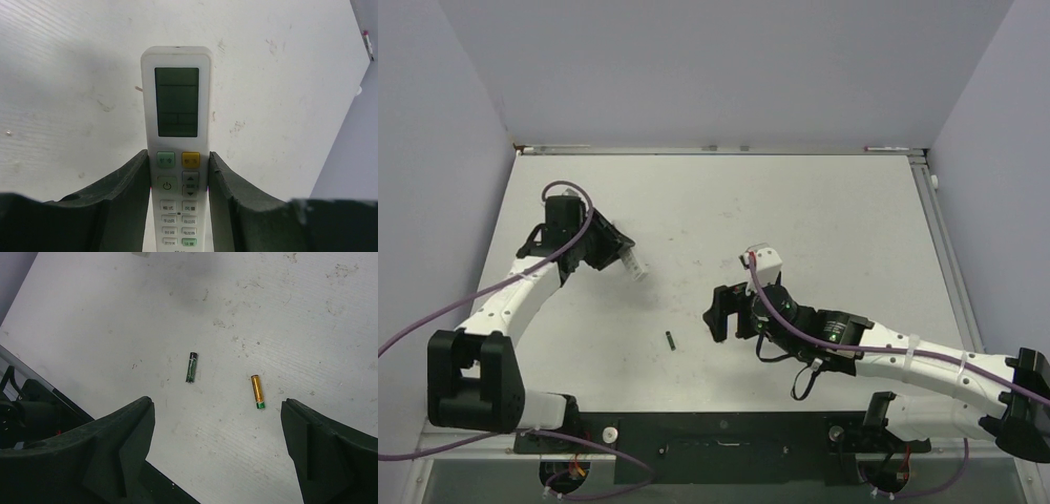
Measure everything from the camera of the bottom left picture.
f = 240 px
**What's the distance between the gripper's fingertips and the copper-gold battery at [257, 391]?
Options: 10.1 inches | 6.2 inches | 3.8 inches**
6.2 inches

